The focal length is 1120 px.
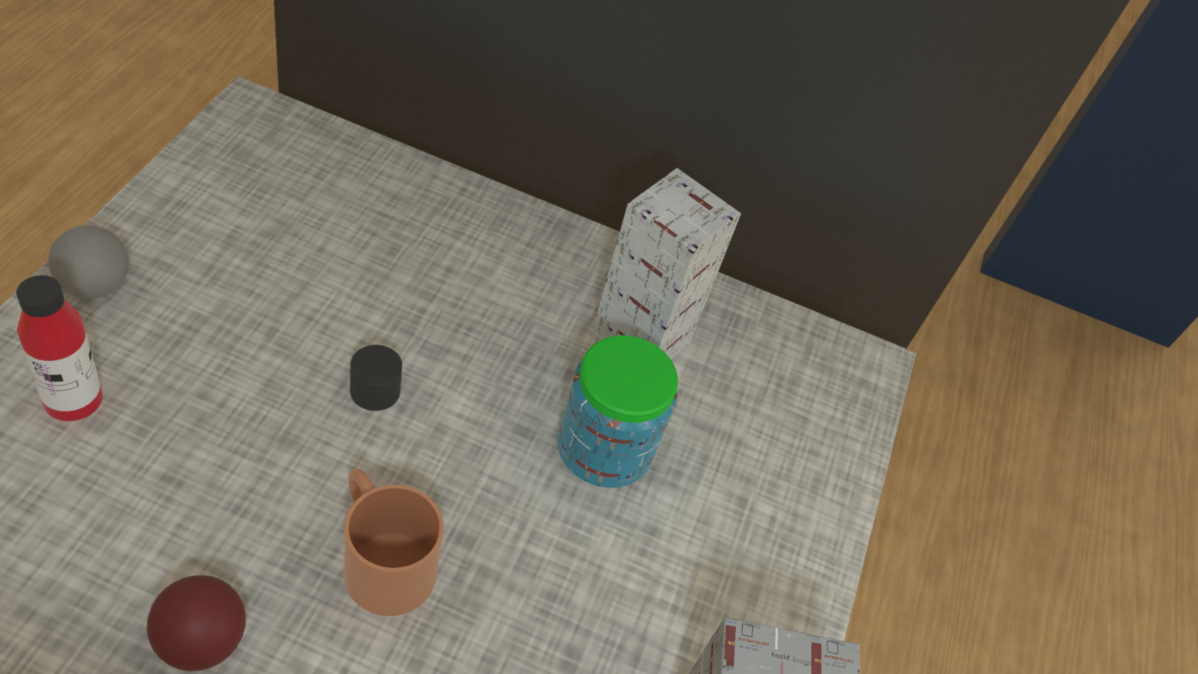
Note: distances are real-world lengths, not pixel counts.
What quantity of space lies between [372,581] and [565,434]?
213 mm

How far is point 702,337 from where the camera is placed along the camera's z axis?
109.7cm

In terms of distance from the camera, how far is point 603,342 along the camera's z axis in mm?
922

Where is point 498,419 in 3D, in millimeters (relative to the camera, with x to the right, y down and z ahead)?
(-89, 73, 994)

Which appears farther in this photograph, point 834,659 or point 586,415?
point 586,415

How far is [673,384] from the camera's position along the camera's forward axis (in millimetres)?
908

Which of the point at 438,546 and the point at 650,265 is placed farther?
the point at 650,265

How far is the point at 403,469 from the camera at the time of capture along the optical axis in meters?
0.95

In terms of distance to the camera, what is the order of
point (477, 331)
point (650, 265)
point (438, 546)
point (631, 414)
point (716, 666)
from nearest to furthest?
1. point (716, 666)
2. point (438, 546)
3. point (631, 414)
4. point (650, 265)
5. point (477, 331)

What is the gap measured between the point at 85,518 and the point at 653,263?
495 mm

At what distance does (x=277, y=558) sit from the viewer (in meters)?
0.88

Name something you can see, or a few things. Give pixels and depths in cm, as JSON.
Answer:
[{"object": "bottle", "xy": [57, 351], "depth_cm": 84.9}, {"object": "ball", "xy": [196, 623], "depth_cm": 76.9}]

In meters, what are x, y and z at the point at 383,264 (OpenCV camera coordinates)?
(-0.208, -0.070, 1.081)

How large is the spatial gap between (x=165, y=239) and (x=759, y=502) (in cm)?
60.1

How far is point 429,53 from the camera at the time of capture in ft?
3.98

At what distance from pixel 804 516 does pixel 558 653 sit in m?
0.26

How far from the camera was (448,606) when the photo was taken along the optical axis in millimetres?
877

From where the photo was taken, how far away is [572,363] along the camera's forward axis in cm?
104.8
